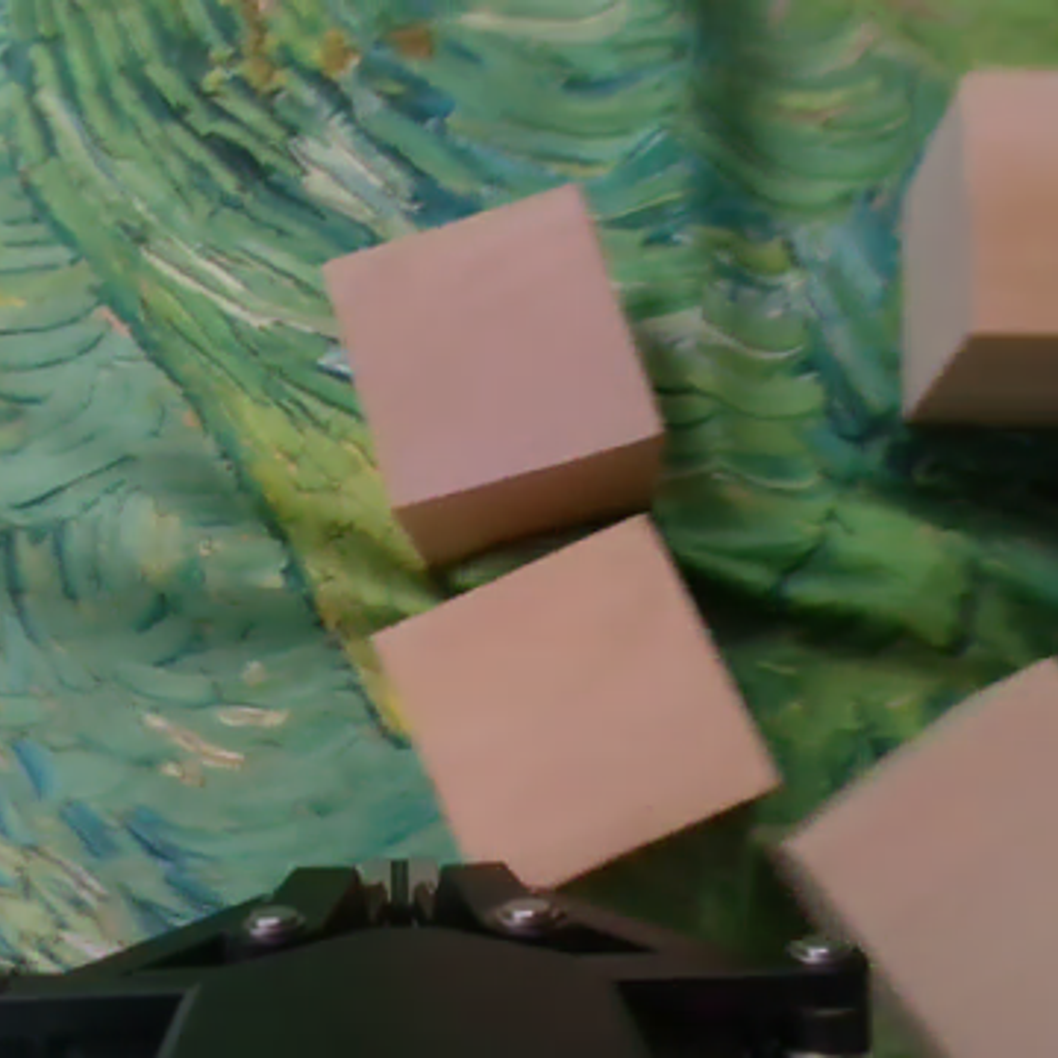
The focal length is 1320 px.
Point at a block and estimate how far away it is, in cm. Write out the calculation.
Position in the image: (580, 724)
Opposite edges: (431, 774), (713, 648)
Apparent span = √((713 - 431)² + (774 - 648)²) = 309 px
Real span ≈ 6.0 cm
Distance from the camera = focal length · real span / apparent span = 1320 · 6.0 / 309 = 25.6 cm
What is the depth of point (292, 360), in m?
0.345
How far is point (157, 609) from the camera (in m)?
0.332
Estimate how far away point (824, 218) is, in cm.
33.7
